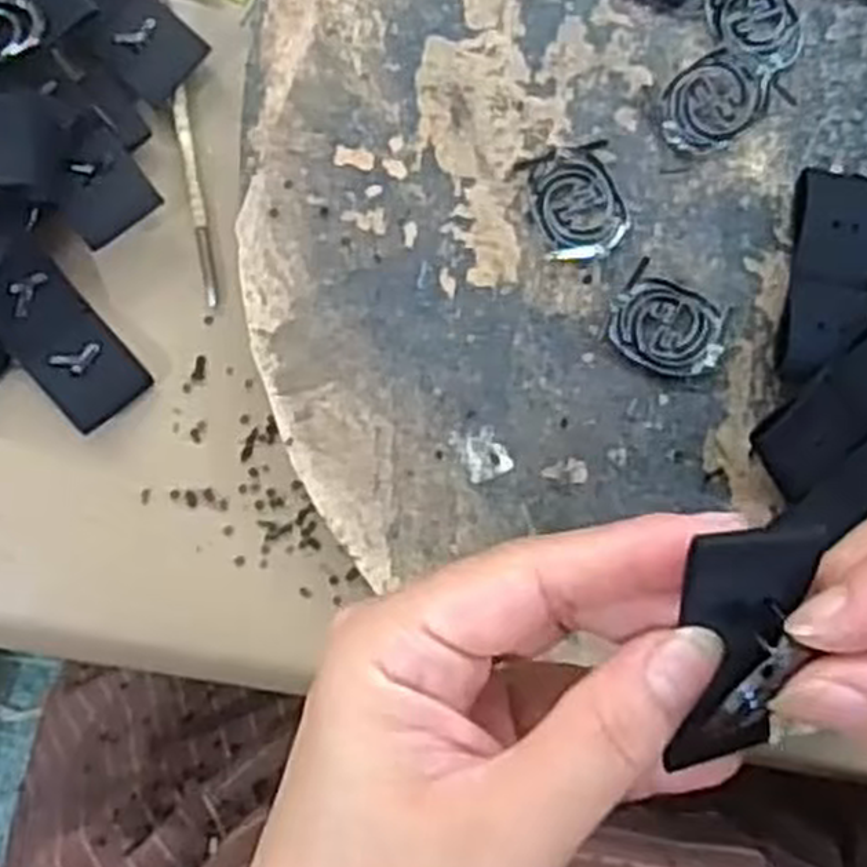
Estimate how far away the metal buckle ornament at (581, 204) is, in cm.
32.7
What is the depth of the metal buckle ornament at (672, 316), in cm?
32.4
